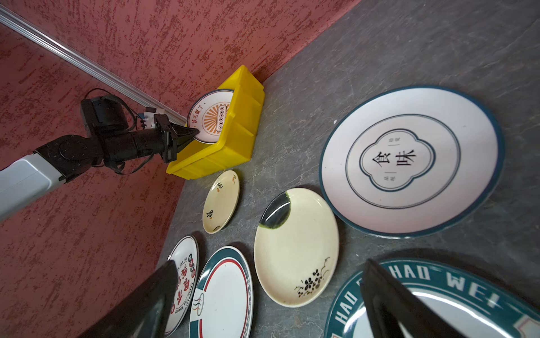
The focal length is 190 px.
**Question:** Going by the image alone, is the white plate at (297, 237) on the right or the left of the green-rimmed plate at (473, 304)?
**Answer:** left

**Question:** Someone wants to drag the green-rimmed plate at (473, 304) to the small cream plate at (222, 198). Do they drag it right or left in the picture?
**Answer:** left

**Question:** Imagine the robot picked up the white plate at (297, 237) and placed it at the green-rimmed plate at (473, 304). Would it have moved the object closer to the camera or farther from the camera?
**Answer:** closer

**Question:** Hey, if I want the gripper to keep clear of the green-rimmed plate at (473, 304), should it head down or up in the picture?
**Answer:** up

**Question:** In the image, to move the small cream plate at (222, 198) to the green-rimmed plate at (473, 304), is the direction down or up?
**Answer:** down

